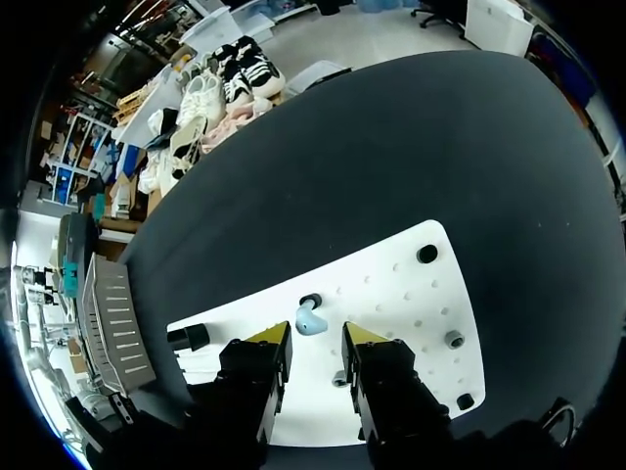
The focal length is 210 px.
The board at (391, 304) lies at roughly 12.2 centimetres from the camera.
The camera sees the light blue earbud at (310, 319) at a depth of 9.9 centimetres.
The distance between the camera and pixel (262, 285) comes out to 16.1 centimetres.
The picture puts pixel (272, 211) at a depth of 16.5 centimetres.
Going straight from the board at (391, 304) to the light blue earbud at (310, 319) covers 5.6 centimetres.
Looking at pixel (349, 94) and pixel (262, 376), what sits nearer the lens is pixel (262, 376).
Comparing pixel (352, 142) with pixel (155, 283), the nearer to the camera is pixel (352, 142).
